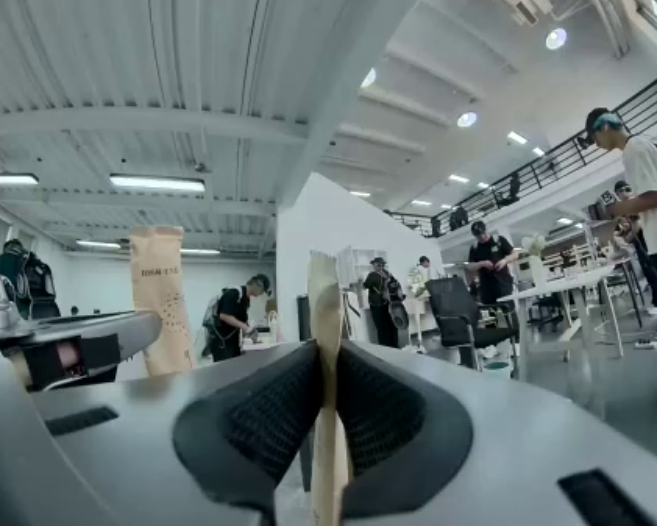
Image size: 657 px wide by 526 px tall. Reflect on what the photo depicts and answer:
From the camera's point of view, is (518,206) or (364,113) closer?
(518,206)

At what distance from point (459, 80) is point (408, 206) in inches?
192.92

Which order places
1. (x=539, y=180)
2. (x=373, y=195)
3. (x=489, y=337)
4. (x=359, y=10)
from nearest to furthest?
(x=359, y=10)
(x=489, y=337)
(x=539, y=180)
(x=373, y=195)

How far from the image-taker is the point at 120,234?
3.981 metres

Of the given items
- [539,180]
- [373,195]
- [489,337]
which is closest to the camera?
[489,337]

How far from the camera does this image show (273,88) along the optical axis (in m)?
1.613

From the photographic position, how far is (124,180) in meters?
2.084

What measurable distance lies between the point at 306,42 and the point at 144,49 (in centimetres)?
121.4

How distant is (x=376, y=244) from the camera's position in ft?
15.556

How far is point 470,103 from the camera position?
5.215 metres

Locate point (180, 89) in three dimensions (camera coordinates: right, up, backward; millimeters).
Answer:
(-1261, 1395, -1453)

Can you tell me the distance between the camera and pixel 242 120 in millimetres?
1842

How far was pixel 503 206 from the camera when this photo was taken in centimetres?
537.9

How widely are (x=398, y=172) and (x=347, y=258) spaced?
5.819 metres

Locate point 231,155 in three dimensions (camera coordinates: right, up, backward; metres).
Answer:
(-1.143, 1.229, -2.452)

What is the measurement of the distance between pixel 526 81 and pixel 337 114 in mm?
6100

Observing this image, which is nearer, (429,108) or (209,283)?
(209,283)

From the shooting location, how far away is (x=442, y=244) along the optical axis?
22.574 feet

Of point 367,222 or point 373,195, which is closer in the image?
point 367,222

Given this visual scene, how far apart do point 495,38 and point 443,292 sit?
5693 millimetres

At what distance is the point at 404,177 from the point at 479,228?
6521 mm

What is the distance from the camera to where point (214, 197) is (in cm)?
341.9

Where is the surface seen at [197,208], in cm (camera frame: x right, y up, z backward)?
(-209.0, 81.9, -340.1)
